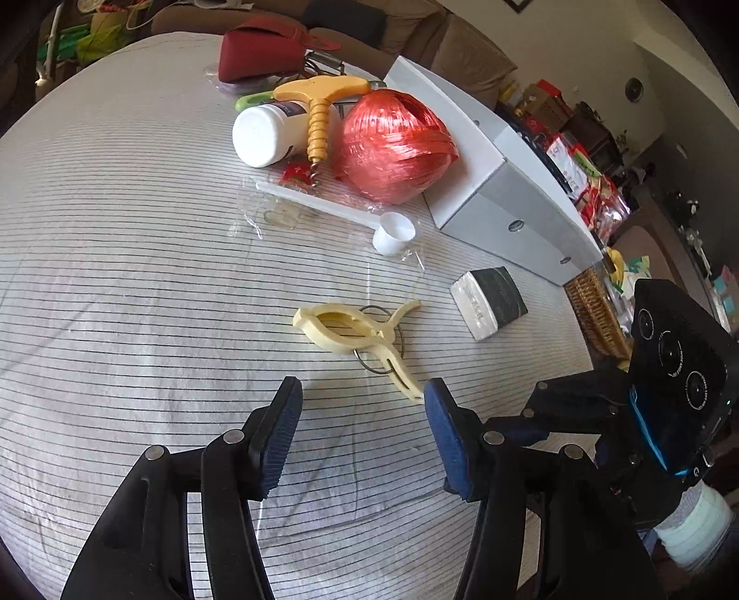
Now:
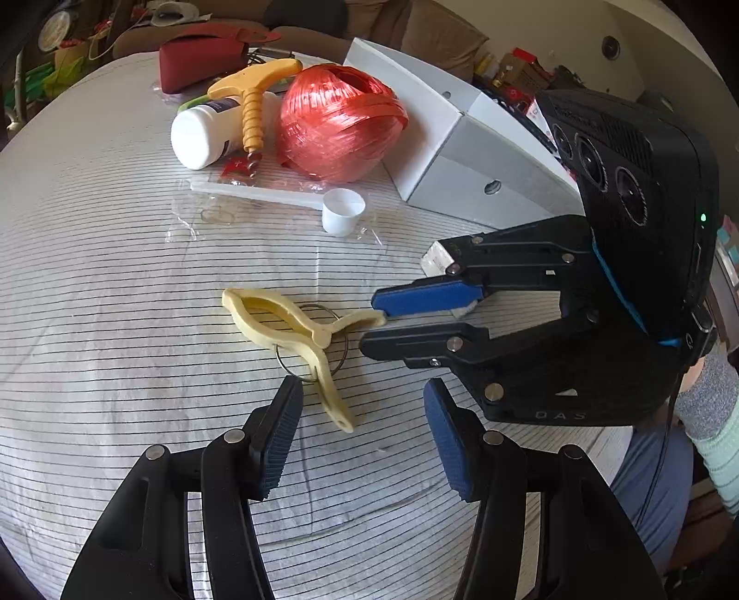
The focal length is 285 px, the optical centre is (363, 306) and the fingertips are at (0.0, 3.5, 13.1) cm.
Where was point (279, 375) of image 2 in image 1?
[337, 377]
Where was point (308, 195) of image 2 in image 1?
[366, 214]
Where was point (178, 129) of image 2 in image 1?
[244, 125]
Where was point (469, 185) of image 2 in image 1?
[496, 222]
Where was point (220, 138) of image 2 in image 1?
[286, 142]
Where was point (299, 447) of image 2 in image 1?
[351, 442]
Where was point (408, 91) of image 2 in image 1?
[453, 124]
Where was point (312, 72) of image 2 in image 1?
[381, 97]
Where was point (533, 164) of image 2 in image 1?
[555, 210]
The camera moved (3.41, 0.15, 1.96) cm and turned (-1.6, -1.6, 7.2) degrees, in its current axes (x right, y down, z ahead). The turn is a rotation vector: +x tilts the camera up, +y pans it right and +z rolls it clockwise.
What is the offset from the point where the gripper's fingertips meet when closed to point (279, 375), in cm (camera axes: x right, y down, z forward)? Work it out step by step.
In image 1: (337, 377)
Lens distortion: small
Without the rotation = (337, 377) rotated by (1.6, 1.6, -7.2) degrees = (354, 371)
Disparity in x = 354 − 279 = 75 px
Pixels from centre = 354 − 363 = -9 px
Depth = (focal length × move right − pixels from centre × move ahead) ÷ disparity = (285 × 3.41 − (-9) × 1.96) ÷ 75 = (971.85 − (-17.64)) ÷ 75 = 989.49 ÷ 75 = 13.2 cm
Right of the camera ≈ -4.1 cm
Down from the camera ≈ 3.4 cm
From the fingertips = (right, down, depth) − fingertips = (-4.1, 3.4, 13.2) − (0.0, 3.5, 13.1) = (-4.1, -0.1, 0.1) cm
Between the fingers? maybe
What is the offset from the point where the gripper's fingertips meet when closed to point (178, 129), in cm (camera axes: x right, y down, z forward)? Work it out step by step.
In image 1: (244, 125)
Lens distortion: too large to triangulate
Estimated depth ≈ 14.1 cm
Right of the camera ≈ -13.1 cm
Down from the camera ≈ -12.6 cm
From the fingertips = (right, down, depth) − fingertips = (-13.1, -12.6, 14.1) − (0.0, 3.5, 13.1) = (-13.1, -16.1, 1.0) cm
Between the fingers? no
